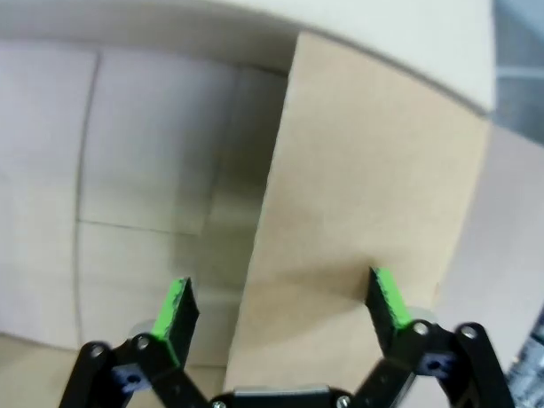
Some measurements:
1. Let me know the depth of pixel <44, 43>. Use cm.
15.9 centimetres
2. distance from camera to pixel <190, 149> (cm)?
20.6 centimetres
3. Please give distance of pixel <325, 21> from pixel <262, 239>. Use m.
0.092 metres
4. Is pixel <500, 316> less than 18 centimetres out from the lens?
No
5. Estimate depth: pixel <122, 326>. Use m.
0.227 metres
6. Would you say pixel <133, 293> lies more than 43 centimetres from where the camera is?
No
